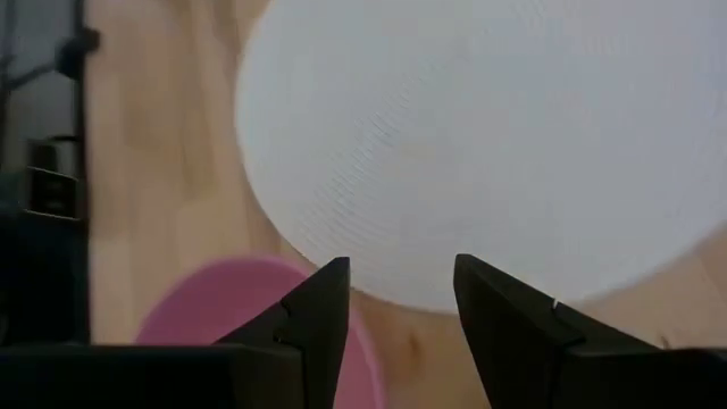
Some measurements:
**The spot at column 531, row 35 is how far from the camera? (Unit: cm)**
24.6 centimetres

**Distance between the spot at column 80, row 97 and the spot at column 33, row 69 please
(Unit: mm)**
101 millimetres

